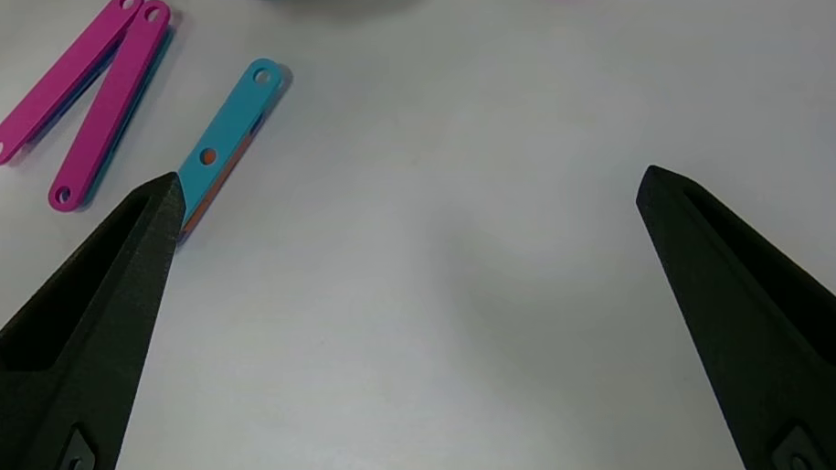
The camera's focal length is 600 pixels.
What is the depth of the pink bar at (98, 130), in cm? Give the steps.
Actual span: about 13.0 cm
Edge pixels: (59, 210), (162, 2)
Apparent span = sqrt((162 - 59)^2 + (210 - 2)^2) = 232 px
Distance from the camera = focal length * actual span / apparent span = 600 * 13.0 / 232 = 33.6 cm
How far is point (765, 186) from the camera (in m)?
0.256
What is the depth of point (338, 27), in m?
0.319
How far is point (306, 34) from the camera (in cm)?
32.3
